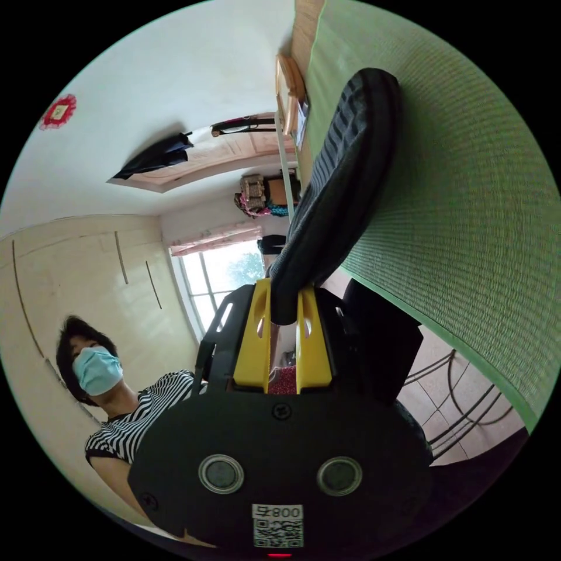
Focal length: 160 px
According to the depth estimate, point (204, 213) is 2.69 meters from the camera.
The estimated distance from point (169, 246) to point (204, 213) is 1.07 meters.
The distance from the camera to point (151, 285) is 2.50 meters.
